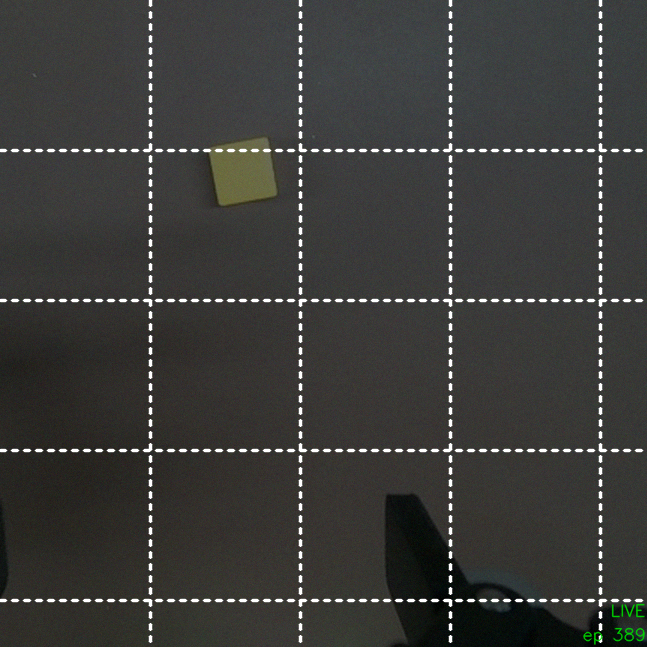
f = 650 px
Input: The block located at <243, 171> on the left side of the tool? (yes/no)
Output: no
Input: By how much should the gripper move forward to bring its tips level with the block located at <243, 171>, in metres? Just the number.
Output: 0.389
